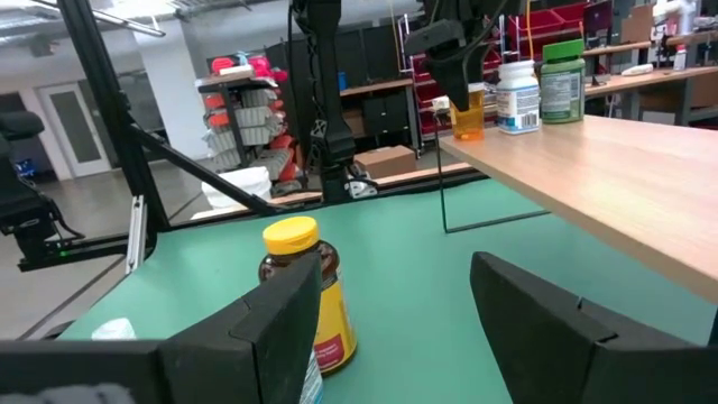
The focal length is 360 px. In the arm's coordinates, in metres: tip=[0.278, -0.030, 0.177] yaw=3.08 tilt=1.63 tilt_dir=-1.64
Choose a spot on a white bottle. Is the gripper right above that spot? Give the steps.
White bottle: at (518, 94)
Where the gripper would land: below the picture
Gap right in the picture ~ 0.172 m
Gap up in the picture ~ 0.324 m
Picture right, in the arm's axes = (cos(yaw), sin(yaw)) = (cos(3.08), sin(3.08)) = (-0.998, 0.062)
Picture up, in the arm's axes = (-sin(yaw), cos(yaw)) = (-0.062, -0.998)
Move = gap right * picture right + gap up * picture up = 0.172 * (-0.998, 0.062) + 0.324 * (-0.062, -0.998) = (-0.192, -0.313) m
Target = tip + move = (0.278, -0.030) + (-0.192, -0.313) = (0.086, -0.343) m
Distance to move = sqrt((-0.192)**2 + (-0.313)**2) = 0.367 m
Lined up (within 0.02 m)? 0.367 >= 0.02, so no
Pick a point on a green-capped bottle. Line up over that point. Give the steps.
Green-capped bottle: at (563, 79)
Where the gripper would land: below the picture
Gap right in the picture ~ 0.237 m
Gap up in the picture ~ 0.349 m
Picture right, in the arm's axes = (cos(yaw), sin(yaw)) = (cos(3.08), sin(3.08)) = (-0.998, 0.062)
Picture up, in the arm's axes = (-sin(yaw), cos(yaw)) = (-0.062, -0.998)
Move = gap right * picture right + gap up * picture up = 0.237 * (-0.998, 0.062) + 0.349 * (-0.062, -0.998) = (-0.258, -0.334) m
Target = tip + move = (0.278, -0.030) + (-0.258, -0.334) = (0.020, -0.364) m
Distance to move = sqrt((-0.258)**2 + (-0.334)**2) = 0.422 m
Already lined up (within 0.02 m)? 0.422 >= 0.02, so no
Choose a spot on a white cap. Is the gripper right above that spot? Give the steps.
White cap: at (476, 88)
Where the gripper would land: below the picture
Gap right in the picture ~ 0.137 m
Gap up in the picture ~ 0.362 m
Picture right, in the arm's axes = (cos(yaw), sin(yaw)) = (cos(3.08), sin(3.08)) = (-0.998, 0.062)
Picture up, in the arm's axes = (-sin(yaw), cos(yaw)) = (-0.062, -0.998)
Move = gap right * picture right + gap up * picture up = 0.137 * (-0.998, 0.062) + 0.362 * (-0.062, -0.998) = (-0.159, -0.353) m
Target = tip + move = (0.278, -0.030) + (-0.159, -0.353) = (0.119, -0.383) m
Distance to move = sqrt((-0.159)**2 + (-0.353)**2) = 0.387 m
Lined up (within 0.02 m)? 0.387 >= 0.02, so no
